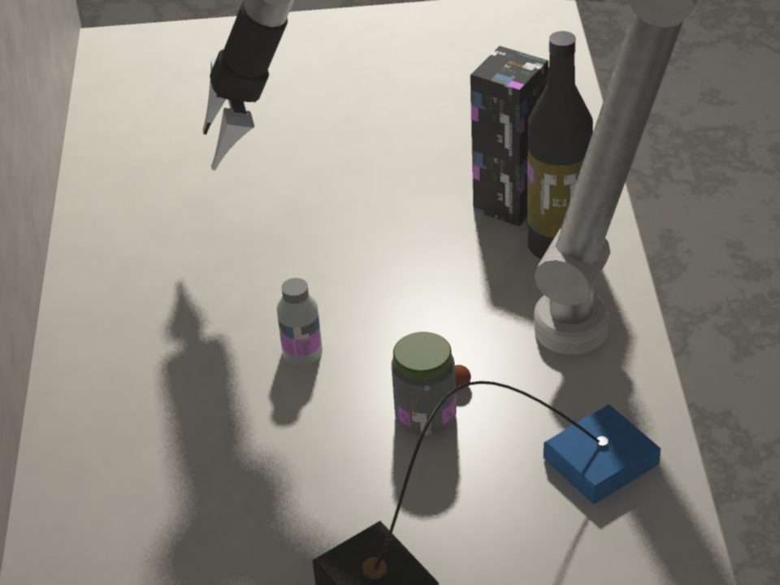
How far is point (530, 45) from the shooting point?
2.360m

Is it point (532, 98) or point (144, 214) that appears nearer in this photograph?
point (532, 98)

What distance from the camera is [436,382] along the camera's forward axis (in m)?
1.742

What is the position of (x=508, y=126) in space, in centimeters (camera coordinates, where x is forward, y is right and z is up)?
(196.1, 14.2, 20.0)

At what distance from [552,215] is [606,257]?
0.133 m

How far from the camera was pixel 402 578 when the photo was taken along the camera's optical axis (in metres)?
1.597

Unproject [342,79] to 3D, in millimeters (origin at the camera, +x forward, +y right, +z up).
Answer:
(2321, -68, 304)

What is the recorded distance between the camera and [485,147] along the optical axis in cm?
200.4

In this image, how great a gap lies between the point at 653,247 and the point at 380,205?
43.77 inches

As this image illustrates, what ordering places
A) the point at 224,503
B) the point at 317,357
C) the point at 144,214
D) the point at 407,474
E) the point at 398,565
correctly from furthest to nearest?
the point at 144,214
the point at 317,357
the point at 224,503
the point at 398,565
the point at 407,474

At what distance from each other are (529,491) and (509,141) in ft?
1.524

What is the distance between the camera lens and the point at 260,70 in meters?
1.868

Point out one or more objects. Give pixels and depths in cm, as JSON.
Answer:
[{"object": "jar", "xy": [423, 382], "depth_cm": 174.0}]

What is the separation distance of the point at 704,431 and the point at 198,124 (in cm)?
103.4

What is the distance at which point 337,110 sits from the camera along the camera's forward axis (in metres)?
2.264

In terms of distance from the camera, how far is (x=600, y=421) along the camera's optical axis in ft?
5.777

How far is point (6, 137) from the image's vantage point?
1.883m

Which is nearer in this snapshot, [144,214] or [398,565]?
[398,565]
